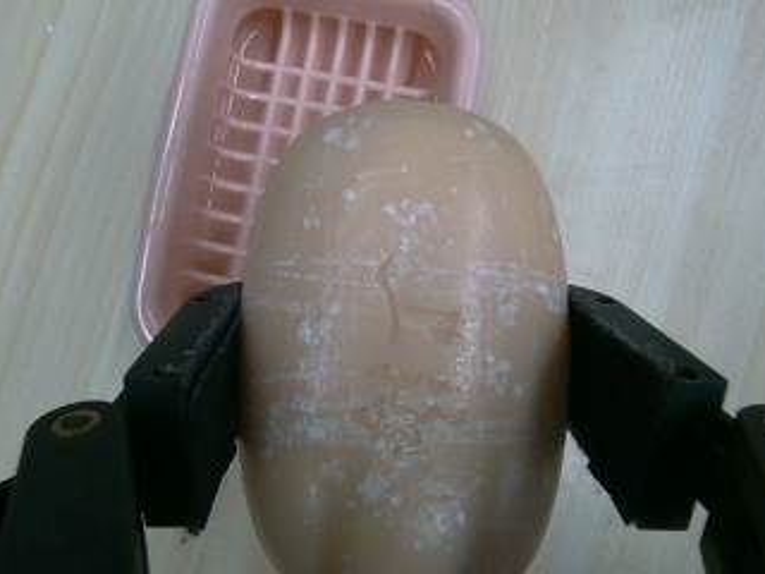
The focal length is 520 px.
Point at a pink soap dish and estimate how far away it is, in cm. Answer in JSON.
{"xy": [290, 60], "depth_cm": 16.4}
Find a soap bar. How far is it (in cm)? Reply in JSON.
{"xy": [405, 336], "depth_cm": 7.4}
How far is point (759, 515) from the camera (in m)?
0.055
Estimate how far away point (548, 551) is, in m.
0.171
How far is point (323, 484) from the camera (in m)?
0.074
